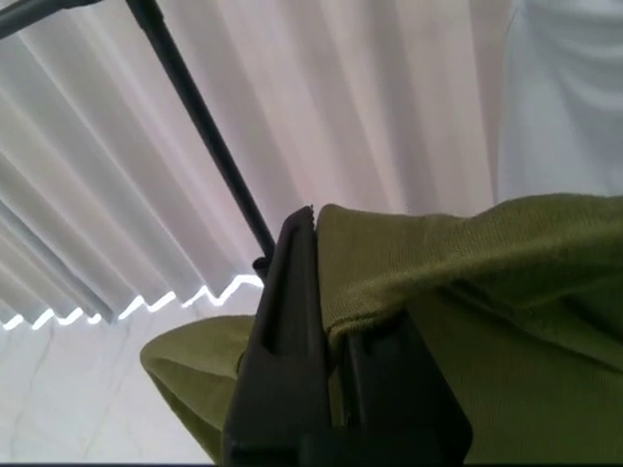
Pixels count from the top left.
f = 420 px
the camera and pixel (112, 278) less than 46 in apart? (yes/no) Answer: no
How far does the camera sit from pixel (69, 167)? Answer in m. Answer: approx. 1.270 m
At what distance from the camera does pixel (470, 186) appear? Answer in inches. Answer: approx. 47.6 in
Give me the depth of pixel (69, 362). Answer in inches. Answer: approx. 64.0 in
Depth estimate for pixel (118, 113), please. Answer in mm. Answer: approx. 1137 mm
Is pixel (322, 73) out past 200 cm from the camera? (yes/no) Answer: no
